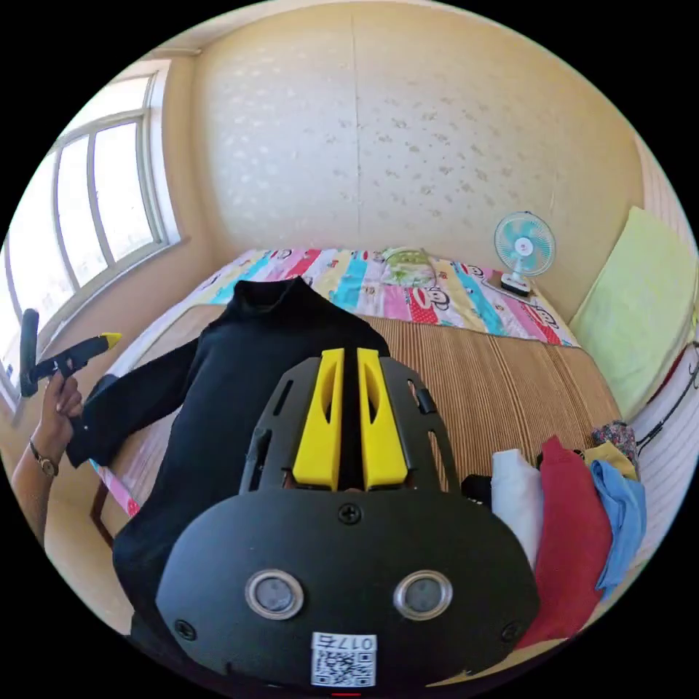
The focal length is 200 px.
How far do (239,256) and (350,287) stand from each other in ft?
4.138

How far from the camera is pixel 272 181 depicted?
110.5 cm

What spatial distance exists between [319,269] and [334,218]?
485 millimetres

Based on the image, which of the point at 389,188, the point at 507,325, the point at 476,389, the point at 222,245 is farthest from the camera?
the point at 222,245

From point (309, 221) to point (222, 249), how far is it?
892 millimetres

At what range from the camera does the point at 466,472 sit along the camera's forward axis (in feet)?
1.289

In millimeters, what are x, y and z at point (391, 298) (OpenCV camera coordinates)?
(199, -269, 939)

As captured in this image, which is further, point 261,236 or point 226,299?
point 261,236

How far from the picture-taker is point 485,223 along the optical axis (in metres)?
1.068

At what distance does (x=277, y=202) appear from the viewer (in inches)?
47.92

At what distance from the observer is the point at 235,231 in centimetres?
139.1

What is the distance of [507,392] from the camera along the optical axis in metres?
0.545

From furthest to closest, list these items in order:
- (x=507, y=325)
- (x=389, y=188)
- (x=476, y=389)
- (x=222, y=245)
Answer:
(x=222, y=245)
(x=389, y=188)
(x=507, y=325)
(x=476, y=389)

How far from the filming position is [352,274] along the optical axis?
1.122m

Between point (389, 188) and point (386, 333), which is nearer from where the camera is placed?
point (386, 333)

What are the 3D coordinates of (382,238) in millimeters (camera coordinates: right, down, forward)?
(240, -848, 1329)

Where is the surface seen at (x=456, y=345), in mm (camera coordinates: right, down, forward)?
(404, -36, 703)

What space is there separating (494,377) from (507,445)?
246 millimetres

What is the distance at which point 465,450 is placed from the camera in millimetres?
430

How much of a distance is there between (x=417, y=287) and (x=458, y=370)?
57.8 cm

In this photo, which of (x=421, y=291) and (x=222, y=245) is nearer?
(x=421, y=291)

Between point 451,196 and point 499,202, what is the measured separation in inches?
14.14

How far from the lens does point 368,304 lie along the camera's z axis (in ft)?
2.943
